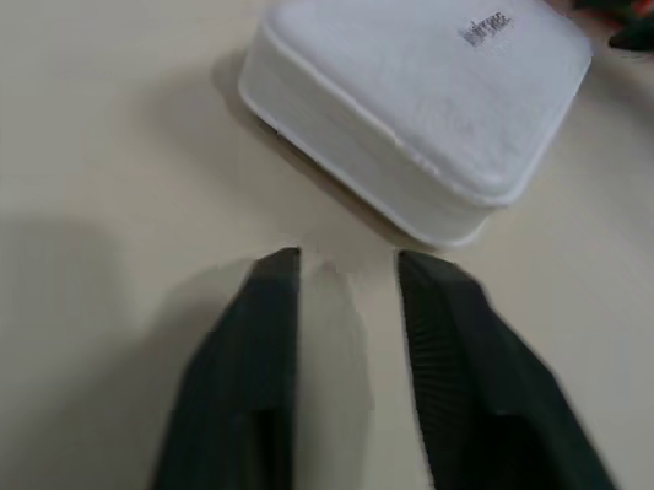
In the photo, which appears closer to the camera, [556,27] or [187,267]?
[187,267]

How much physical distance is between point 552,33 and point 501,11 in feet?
0.095

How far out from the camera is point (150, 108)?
0.138 meters

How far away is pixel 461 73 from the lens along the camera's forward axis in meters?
0.138

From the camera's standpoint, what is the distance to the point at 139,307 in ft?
0.338

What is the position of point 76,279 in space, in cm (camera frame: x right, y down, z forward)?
(-5.4, 0.7, 10.2)

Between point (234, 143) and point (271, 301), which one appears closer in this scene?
point (271, 301)

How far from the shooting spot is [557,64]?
6.95 inches

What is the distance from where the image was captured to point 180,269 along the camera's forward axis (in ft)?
0.367

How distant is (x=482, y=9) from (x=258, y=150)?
0.103 m

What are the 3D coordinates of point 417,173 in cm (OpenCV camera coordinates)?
(2.2, -1.8, 11.9)

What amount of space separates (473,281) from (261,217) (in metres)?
0.067

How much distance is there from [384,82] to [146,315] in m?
0.078

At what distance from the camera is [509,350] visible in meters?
0.068

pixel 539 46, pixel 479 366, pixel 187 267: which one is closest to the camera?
pixel 479 366

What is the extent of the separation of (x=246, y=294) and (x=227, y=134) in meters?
0.078

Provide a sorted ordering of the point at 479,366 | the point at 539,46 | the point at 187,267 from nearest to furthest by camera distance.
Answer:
1. the point at 479,366
2. the point at 187,267
3. the point at 539,46

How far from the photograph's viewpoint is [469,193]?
4.55 inches

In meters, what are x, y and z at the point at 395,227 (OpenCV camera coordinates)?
(0.020, -0.005, 0.144)

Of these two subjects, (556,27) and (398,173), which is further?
(556,27)

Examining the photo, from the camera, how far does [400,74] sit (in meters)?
0.124

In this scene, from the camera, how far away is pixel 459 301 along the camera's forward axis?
75mm

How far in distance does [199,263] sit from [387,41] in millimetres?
78
